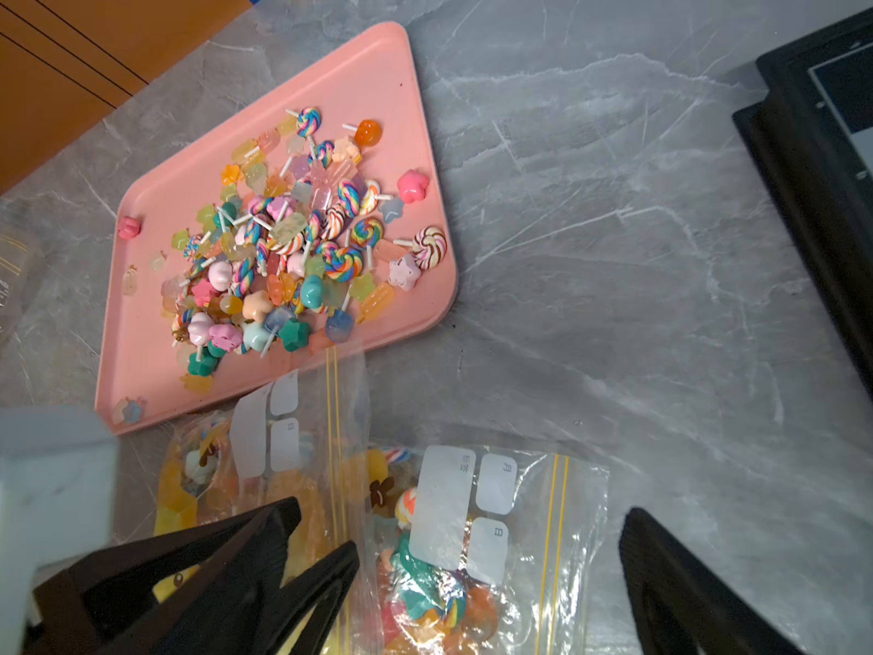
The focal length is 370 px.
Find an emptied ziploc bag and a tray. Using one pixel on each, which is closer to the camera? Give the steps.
Emptied ziploc bag: pixel (490, 519), depth ≈ 19.4 cm
Tray: pixel (370, 64), depth ≈ 33.4 cm
Depths: 19.4 < 33.4
Closer: emptied ziploc bag
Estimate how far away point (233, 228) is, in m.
0.338
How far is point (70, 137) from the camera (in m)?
0.580
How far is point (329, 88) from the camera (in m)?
0.349
